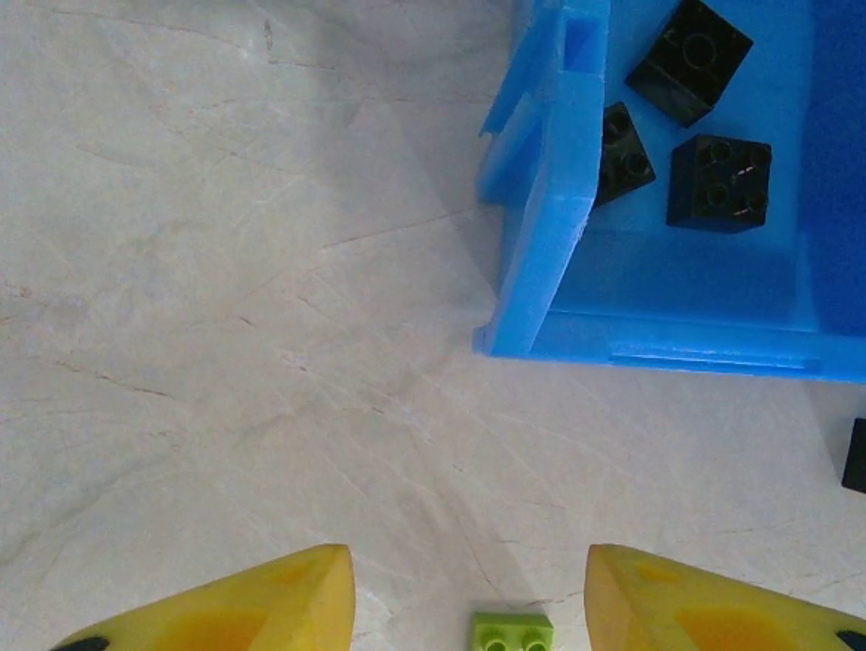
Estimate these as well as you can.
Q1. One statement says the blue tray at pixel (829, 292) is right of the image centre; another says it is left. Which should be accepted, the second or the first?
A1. The first.

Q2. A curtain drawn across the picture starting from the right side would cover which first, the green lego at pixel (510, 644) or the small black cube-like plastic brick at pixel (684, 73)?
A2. The small black cube-like plastic brick.

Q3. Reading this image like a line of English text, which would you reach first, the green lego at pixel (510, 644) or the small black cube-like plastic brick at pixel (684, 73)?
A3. The green lego.

